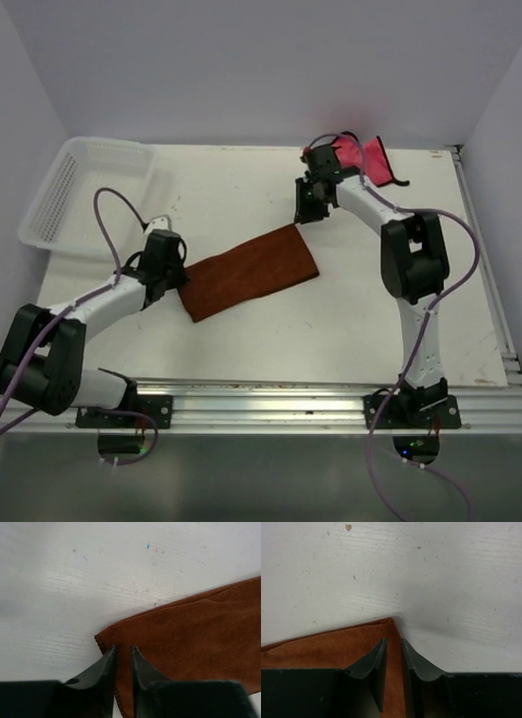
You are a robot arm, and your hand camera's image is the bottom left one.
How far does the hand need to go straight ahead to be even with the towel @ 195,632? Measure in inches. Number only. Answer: 1.2
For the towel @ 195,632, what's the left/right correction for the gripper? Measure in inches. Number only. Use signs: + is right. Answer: +3.2
